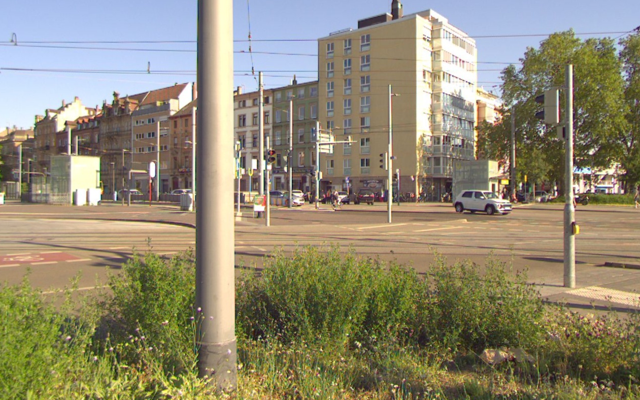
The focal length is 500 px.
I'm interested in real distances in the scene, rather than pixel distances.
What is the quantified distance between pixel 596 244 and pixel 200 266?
416 inches

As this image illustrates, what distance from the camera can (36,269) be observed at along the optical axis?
8931 millimetres

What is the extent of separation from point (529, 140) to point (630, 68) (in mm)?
15607

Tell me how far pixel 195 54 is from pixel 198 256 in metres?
7.97

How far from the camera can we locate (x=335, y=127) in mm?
70831

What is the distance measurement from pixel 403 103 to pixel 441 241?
2061 inches

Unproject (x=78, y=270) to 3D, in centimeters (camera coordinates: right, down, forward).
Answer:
(-441, 124, 891)

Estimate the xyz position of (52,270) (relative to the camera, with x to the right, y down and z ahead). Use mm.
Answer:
(-4935, 1242, 8933)

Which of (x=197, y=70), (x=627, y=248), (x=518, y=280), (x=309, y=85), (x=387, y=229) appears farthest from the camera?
(x=309, y=85)

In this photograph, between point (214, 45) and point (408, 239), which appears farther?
point (408, 239)

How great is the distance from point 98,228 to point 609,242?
53.2 ft

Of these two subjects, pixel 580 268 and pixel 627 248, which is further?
pixel 627 248

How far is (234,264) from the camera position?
32.4 feet

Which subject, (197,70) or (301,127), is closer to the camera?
(197,70)

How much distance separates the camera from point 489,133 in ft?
206

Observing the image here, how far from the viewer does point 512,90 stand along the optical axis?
6532 centimetres

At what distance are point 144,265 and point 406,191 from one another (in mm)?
55841

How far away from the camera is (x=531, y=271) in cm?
977

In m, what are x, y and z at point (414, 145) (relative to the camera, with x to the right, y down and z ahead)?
(11.81, -6.58, 63.97)

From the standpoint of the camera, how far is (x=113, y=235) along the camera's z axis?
587 inches

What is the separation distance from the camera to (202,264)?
9.74m

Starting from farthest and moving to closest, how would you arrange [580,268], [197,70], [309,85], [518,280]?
1. [309,85]
2. [580,268]
3. [518,280]
4. [197,70]

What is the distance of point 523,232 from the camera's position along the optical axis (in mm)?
17523
